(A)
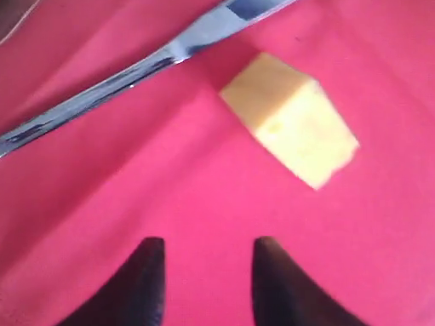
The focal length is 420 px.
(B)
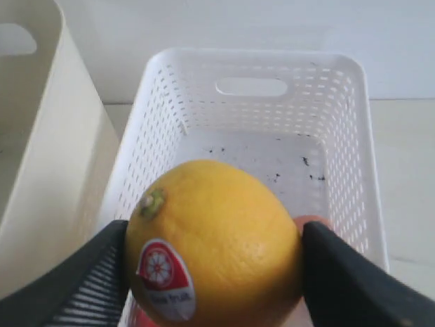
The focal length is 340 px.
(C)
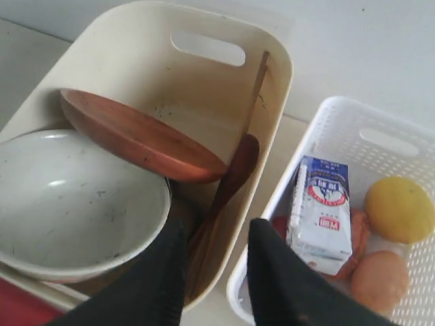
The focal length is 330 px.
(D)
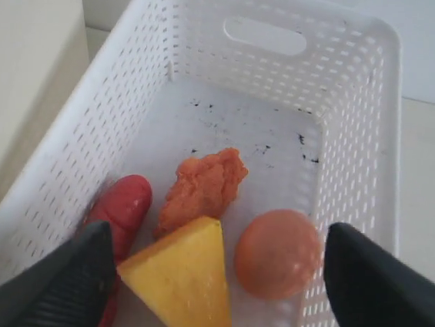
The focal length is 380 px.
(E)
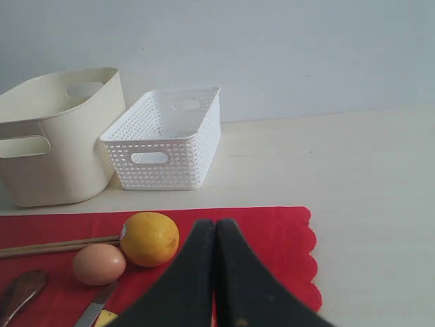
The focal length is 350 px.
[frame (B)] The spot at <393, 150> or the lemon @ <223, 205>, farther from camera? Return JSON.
{"result": "spot at <393, 150>"}
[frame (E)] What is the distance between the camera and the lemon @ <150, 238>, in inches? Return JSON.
{"result_in": 14.2}
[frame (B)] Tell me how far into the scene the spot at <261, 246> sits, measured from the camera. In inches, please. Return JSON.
{"result_in": 3.7}
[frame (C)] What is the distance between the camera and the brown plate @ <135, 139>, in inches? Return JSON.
{"result_in": 8.4}
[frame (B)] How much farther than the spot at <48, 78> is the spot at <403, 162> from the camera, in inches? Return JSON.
{"result_in": 4.5}
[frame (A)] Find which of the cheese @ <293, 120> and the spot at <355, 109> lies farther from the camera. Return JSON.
{"result": "spot at <355, 109>"}
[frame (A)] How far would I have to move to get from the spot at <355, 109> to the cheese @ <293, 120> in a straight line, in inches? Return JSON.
{"result_in": 2.2}
